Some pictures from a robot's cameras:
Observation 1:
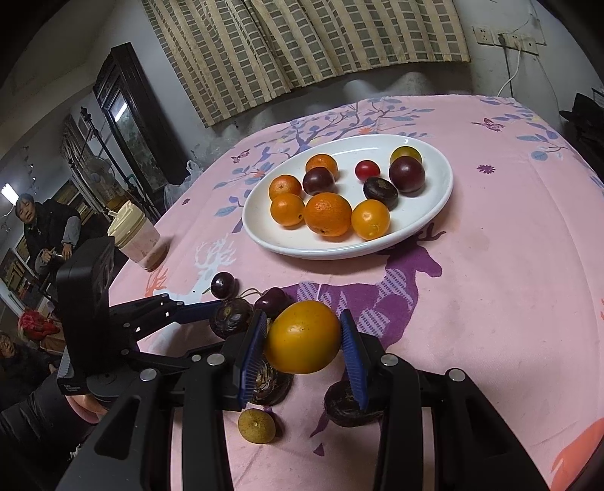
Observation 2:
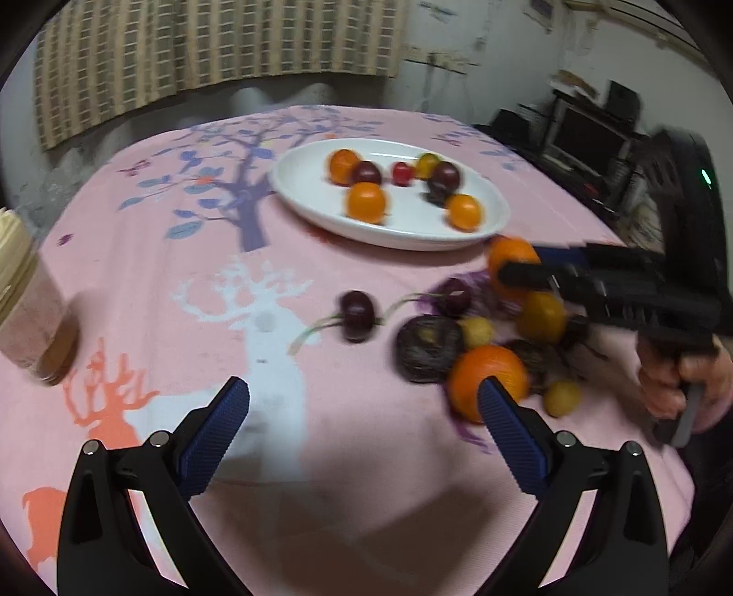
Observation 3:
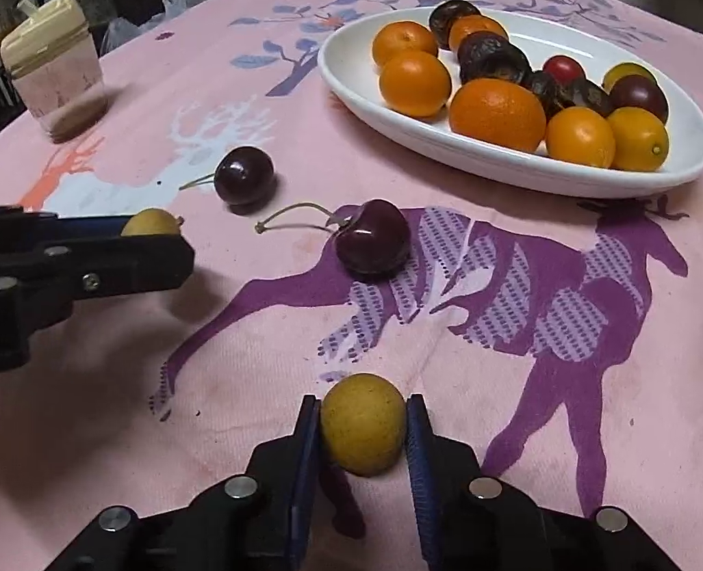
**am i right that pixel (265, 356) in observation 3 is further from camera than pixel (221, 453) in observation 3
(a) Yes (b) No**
a

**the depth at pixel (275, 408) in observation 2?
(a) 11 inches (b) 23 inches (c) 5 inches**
c

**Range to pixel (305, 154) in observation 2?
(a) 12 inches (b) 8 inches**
a

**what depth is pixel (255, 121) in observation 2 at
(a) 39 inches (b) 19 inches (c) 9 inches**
b

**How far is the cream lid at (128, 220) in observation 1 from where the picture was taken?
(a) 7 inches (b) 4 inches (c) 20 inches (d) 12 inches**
d

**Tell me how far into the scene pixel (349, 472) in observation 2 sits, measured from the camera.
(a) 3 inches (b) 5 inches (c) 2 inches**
b

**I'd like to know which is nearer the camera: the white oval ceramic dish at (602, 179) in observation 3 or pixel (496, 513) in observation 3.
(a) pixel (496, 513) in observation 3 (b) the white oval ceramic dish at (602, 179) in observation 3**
a

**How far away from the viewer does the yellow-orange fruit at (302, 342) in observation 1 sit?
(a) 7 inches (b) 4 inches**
b

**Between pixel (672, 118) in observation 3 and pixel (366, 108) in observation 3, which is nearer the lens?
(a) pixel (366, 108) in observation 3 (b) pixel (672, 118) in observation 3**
a

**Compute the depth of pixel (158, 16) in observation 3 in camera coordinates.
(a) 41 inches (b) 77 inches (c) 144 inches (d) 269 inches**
a

